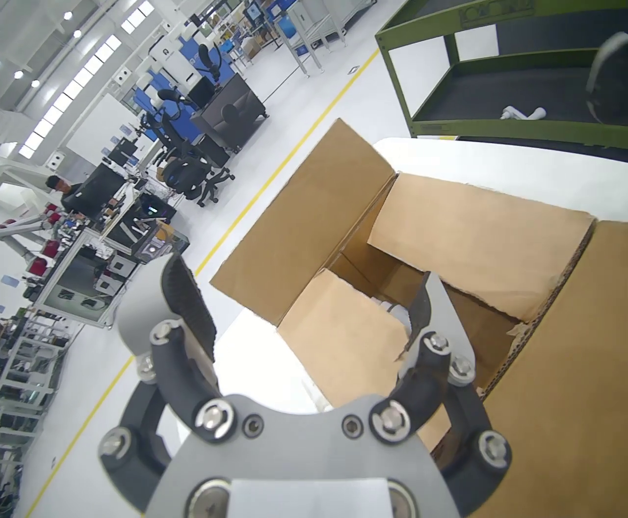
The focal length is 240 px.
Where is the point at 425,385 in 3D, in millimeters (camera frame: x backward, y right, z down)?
(-70, 36, 38)

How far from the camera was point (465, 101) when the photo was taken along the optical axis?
804 mm

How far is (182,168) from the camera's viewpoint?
2.823 metres

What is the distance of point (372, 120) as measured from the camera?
1900 mm

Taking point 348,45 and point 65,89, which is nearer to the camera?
point 348,45

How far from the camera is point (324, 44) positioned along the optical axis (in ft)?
11.630

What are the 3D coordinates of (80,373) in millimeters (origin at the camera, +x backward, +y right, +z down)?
(-2852, -2942, 1472)

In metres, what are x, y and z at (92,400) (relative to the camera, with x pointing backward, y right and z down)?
(-2.303, -2.252, 1.477)

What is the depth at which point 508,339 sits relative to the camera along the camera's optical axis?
0.310 metres

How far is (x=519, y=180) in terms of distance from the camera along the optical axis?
1.326ft

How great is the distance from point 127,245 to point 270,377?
3080 mm

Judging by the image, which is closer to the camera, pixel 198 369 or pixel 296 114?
pixel 198 369

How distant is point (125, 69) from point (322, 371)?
7411 millimetres

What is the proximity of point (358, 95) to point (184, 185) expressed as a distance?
86.95 inches

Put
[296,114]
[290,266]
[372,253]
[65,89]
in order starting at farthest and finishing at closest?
[65,89]
[296,114]
[372,253]
[290,266]

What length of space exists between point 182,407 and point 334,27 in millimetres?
4625

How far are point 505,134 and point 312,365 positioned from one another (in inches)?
33.93

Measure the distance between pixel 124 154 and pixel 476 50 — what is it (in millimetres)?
5424

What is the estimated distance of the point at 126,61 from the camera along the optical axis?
4.810 m

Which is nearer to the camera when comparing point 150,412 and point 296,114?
point 150,412

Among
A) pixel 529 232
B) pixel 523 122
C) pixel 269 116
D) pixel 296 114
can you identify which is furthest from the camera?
pixel 269 116

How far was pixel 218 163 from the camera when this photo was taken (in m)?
3.346

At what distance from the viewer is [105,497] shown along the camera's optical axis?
1.509 metres
